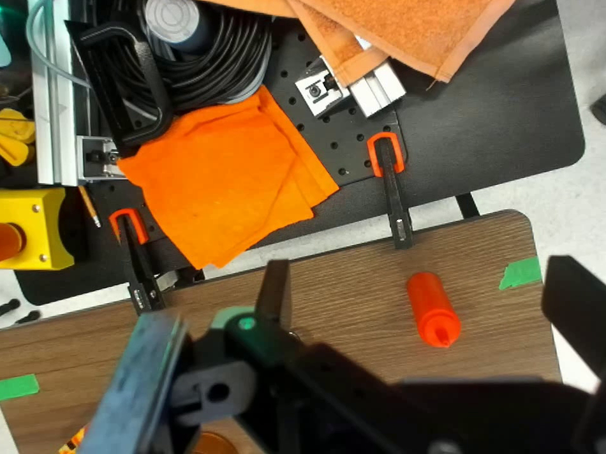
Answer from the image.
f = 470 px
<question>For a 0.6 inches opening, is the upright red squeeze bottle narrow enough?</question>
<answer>No</answer>
